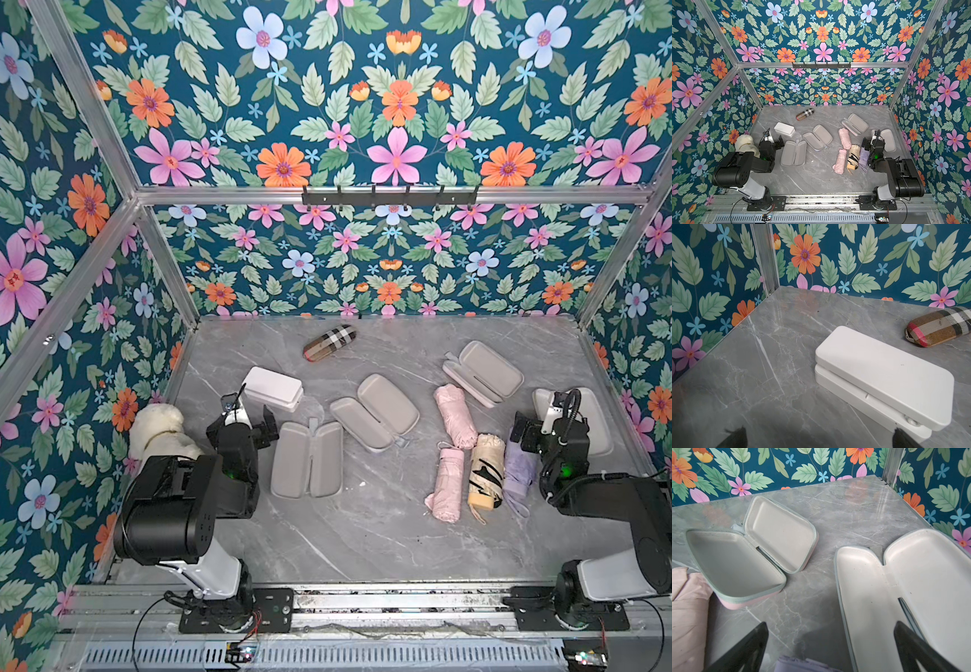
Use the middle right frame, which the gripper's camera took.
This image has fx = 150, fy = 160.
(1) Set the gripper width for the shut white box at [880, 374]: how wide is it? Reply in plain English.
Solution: The shut white box at [880, 374] is roughly 85 millimeters across.
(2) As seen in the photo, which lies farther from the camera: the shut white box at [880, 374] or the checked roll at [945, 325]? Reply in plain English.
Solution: Given the shut white box at [880, 374] and the checked roll at [945, 325], the farther one from the lens is the checked roll.
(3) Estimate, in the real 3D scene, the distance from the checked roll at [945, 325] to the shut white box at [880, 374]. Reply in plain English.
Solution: The checked roll at [945, 325] and the shut white box at [880, 374] sit about 190 millimeters from each other.
